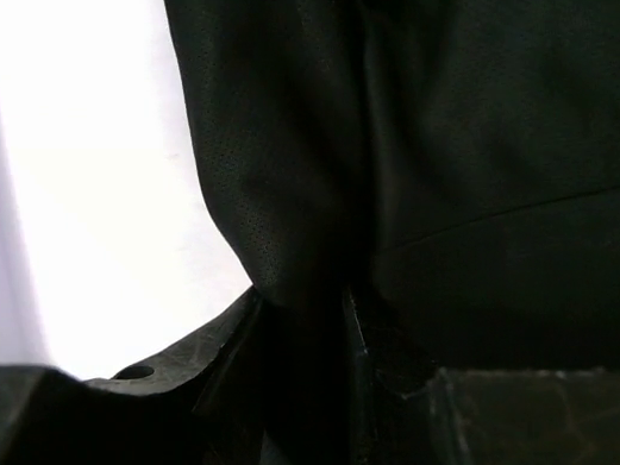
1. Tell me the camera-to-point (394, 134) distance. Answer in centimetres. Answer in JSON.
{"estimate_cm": 11.6}
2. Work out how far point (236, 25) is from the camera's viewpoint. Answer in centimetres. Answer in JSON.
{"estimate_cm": 11.3}
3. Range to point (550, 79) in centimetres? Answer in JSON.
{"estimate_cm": 9.2}
